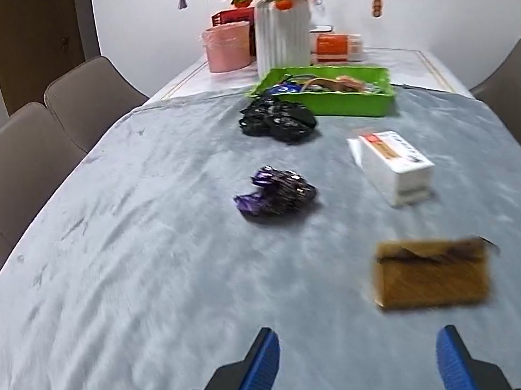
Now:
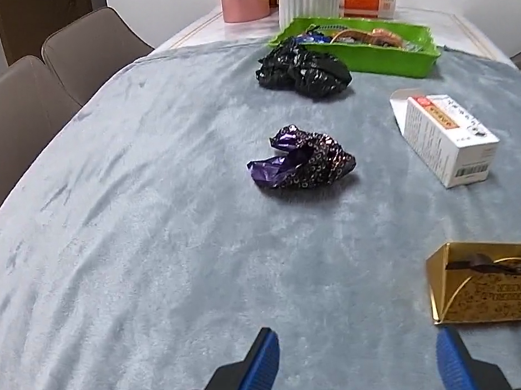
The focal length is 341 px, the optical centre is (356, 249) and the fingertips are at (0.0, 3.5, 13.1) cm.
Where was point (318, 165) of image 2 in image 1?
[287, 196]
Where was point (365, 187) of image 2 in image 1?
[327, 211]
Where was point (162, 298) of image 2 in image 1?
[170, 300]
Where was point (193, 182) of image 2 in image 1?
[192, 213]
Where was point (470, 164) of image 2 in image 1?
[410, 186]
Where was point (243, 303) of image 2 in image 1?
[233, 300]
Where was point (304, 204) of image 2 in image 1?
[278, 226]
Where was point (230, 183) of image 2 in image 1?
[221, 213]
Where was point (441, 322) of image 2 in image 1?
[383, 306]
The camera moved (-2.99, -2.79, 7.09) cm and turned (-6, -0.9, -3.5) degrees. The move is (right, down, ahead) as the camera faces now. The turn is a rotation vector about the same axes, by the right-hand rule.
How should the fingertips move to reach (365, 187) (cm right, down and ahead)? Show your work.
Same point in image 1: (327, 211)
Lens distortion: small
Without the rotation = (327, 211) rotated by (6, 0.9, 3.5) degrees = (335, 173)
Disparity in x = 335 − 365 = -30 px
Pixels from centre = 335 − 356 = -21 px
Depth = (focal length × move right − pixels from centre × move ahead) ÷ disparity = (341 × (-2.99) − (-21) × 7.09) ÷ (-30) = (-1019.59 − (-148.89)) ÷ (-30) = -870.7 ÷ (-30) = 29.0 cm
Right of the camera = (x − centre x) × depth ÷ focal length = (365 − 356) × 29.0 ÷ 341 = 0.8 cm
Down from the camera = (y − centre y) × depth ÷ focal length = (187 − 249) × 29.0 ÷ 341 = -5.3 cm
From the fingertips = (right, down, depth) − fingertips = (0.8, -5.3, 29.0) − (0.0, 3.5, 13.1) = (0.8, -8.8, 15.9) cm
Between the fingers? no
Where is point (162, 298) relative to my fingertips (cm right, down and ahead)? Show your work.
Same point in image 1: (170, 300)
Lens distortion: large, but it mostly cancels out here
Without the rotation = (170, 300) rotated by (6, 0.9, 3.5) degrees = (177, 253)
Disparity in y = 253 − 298 = -45 px
Pixels from centre = 253 − 249 = 4 px
Depth = (focal length × move down − pixels from centre × move ahead) ÷ disparity = (341 × (-2.79) − 4 × 7.09) ÷ (-45) = (-951.39 − 28.36) ÷ (-45) = -979.75 ÷ (-45) = 21.8 cm
Right of the camera ≈ -14.2 cm
Down from the camera ≈ 3.6 cm
From the fingertips = (right, down, depth) − fingertips = (-14.2, 3.6, 21.8) − (0.0, 3.5, 13.1) = (-14.2, 0.1, 8.7) cm
Between the fingers? no
